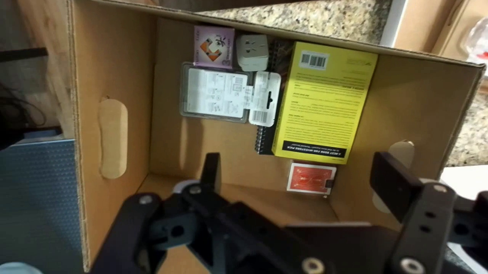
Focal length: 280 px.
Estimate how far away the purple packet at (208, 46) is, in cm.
46.4
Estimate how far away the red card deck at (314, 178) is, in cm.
57.9
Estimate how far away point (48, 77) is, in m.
1.358
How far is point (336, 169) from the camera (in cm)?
56.9
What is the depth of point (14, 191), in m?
1.555
